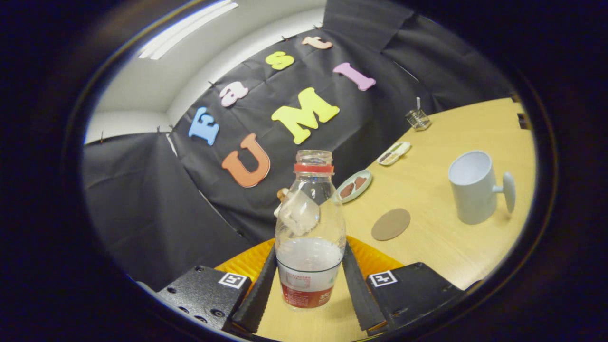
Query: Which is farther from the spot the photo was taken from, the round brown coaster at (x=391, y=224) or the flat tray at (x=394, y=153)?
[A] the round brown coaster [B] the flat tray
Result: [B] the flat tray
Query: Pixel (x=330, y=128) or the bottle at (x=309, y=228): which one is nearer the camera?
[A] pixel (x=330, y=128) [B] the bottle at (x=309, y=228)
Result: [B] the bottle at (x=309, y=228)
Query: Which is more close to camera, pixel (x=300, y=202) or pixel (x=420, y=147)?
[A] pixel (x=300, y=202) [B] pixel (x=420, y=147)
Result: [A] pixel (x=300, y=202)
